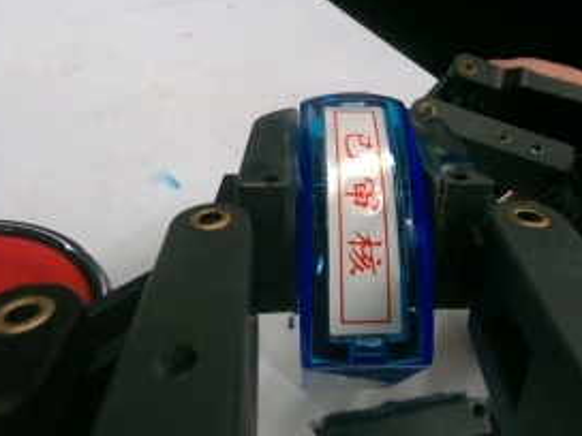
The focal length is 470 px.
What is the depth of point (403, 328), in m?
0.087
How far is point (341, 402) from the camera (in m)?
0.181
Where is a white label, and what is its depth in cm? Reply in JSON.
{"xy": [362, 238], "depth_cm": 8.7}
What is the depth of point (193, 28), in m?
0.321
